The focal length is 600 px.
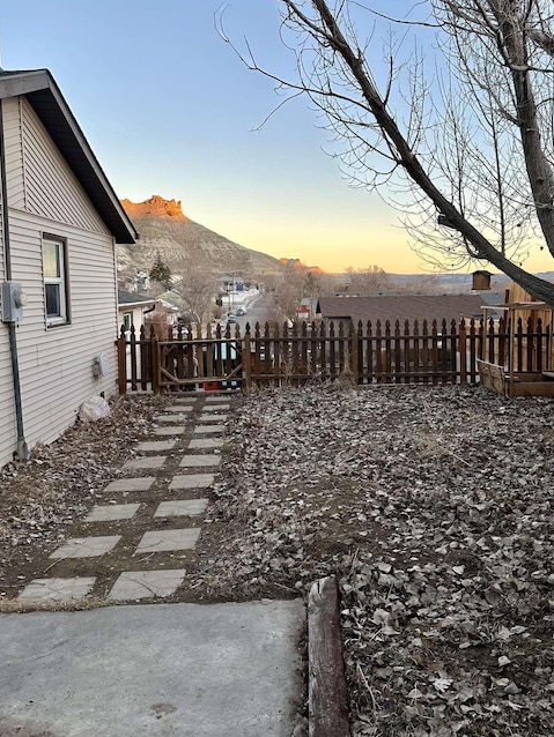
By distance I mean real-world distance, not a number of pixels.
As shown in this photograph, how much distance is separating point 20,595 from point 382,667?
2.19 metres

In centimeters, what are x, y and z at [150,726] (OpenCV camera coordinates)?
(-46, 132, 230)

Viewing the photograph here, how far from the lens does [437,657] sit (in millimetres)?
2615

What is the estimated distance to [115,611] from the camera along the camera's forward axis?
3.23 meters

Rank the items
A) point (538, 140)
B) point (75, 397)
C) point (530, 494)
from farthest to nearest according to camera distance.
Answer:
point (75, 397) → point (538, 140) → point (530, 494)

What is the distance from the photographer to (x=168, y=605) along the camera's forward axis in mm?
3278

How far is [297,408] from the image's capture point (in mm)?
8742

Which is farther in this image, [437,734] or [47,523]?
[47,523]

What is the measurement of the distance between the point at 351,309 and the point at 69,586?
2514 cm

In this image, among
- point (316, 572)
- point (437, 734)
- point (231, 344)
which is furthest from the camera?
point (231, 344)

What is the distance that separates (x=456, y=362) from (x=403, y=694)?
29.5 feet

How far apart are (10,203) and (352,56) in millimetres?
3849

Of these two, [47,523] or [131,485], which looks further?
[131,485]

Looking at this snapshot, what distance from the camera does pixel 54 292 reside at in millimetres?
8232

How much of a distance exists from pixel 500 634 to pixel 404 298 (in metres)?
27.8

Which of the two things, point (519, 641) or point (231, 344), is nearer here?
point (519, 641)

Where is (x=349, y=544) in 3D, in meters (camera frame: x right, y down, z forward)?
(0.46, 1.09, 3.76)

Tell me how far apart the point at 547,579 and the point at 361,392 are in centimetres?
683

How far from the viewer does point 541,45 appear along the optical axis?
520cm

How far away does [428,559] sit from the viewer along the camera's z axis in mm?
3546

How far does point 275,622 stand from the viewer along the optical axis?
119 inches

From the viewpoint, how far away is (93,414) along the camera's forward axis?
859cm

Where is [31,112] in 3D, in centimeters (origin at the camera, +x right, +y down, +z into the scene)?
(-286, -299, 703)
